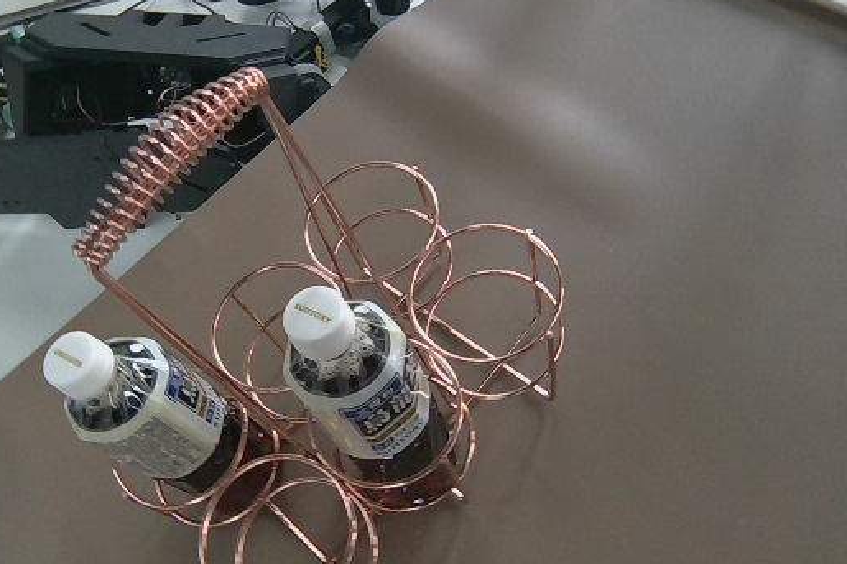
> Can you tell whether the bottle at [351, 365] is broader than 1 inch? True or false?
true
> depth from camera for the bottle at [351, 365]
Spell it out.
fourteen inches
